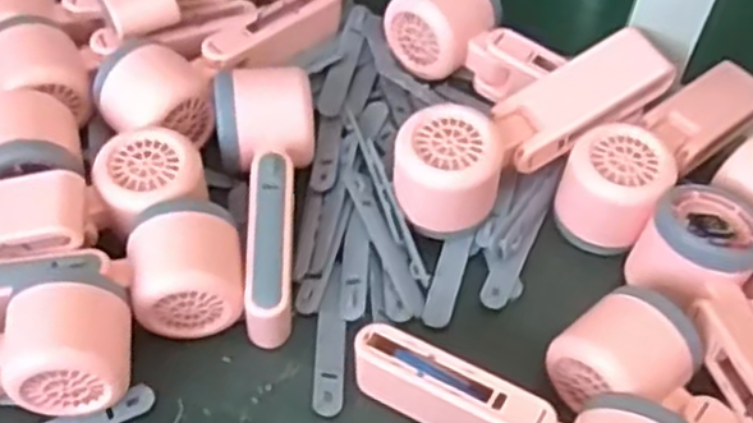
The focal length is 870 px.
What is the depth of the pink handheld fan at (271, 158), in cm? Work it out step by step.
Opposite edges: (259, 69), (280, 347)
Actual span ~ 15.3 cm
Span in the image = sqrt((280 - 259)**2 + (347 - 69)**2) = 279 px
Depth = focal length * actual span / span in the image = 870 * 15.3 / 279 = 47.7 cm
